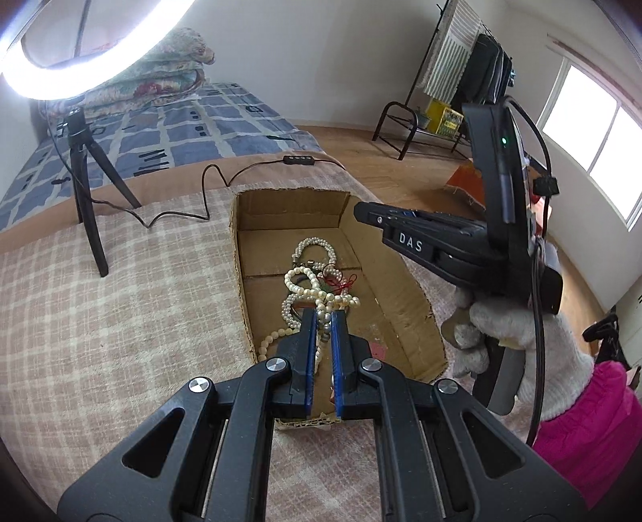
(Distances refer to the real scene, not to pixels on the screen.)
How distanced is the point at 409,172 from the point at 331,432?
64.33 inches

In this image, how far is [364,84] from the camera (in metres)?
1.594

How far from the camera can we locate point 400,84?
1717 mm

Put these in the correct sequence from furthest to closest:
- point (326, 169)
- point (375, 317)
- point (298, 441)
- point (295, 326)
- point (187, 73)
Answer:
point (187, 73)
point (326, 169)
point (375, 317)
point (295, 326)
point (298, 441)

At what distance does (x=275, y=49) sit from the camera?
3.625ft

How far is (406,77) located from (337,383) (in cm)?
237.4

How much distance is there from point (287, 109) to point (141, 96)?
1073mm

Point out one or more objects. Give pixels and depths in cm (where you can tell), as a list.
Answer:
- pink sleeve (594, 413)
- checked blanket (100, 321)
- cardboard box (405, 281): 26.4 cm
- pearl necklace (317, 294)

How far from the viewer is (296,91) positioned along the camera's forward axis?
1.411m

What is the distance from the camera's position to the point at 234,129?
611 millimetres

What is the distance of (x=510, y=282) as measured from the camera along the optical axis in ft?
0.330

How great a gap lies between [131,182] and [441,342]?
0.514 meters

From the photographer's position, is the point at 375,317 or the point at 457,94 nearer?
the point at 375,317

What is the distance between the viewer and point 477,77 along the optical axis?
135.2 cm

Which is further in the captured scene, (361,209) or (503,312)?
(361,209)

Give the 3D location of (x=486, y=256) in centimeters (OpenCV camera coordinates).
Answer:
(7.9, 0.2, 10.0)

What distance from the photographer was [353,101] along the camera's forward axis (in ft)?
5.517

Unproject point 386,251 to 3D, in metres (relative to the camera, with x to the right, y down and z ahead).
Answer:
(0.078, -0.003, 0.291)
